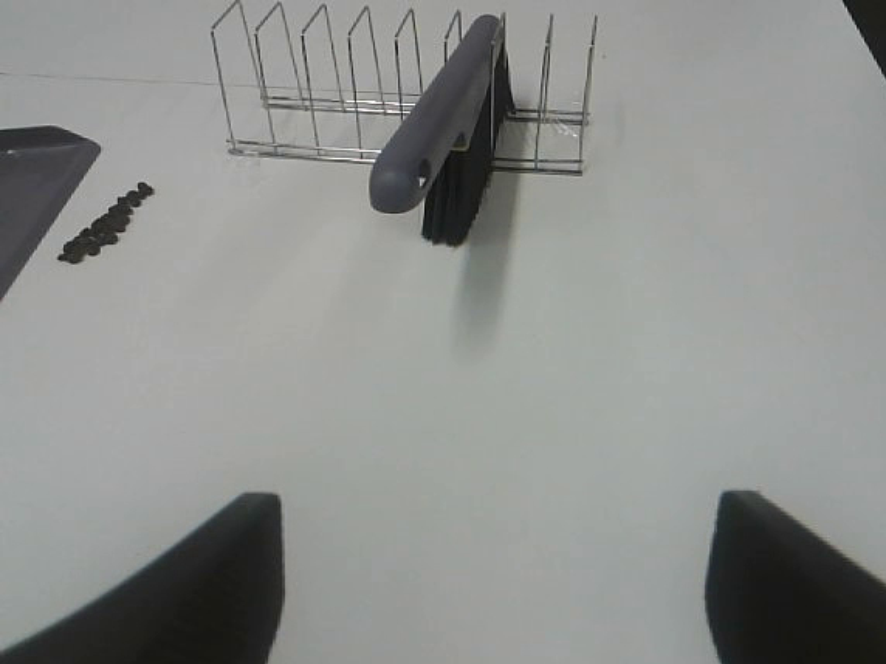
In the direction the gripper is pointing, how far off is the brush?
about 0.375 metres
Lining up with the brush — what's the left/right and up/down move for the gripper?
0.024 metres left, 0.030 metres up
